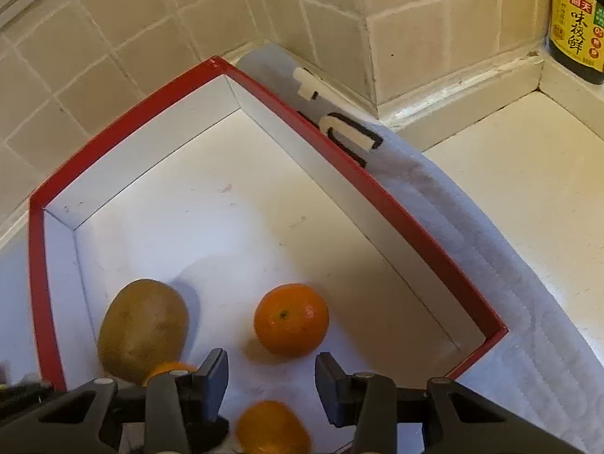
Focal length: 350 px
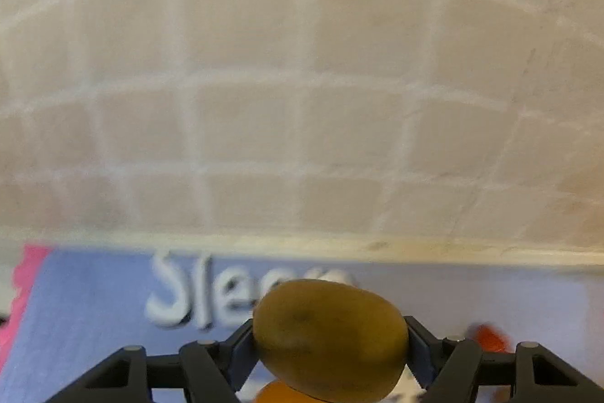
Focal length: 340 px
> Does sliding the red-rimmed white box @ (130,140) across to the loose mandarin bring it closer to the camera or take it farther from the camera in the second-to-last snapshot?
closer
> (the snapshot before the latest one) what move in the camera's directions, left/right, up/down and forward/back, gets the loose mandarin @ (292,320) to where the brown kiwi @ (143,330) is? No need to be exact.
8 cm to the left, 1 cm down, 1 cm forward
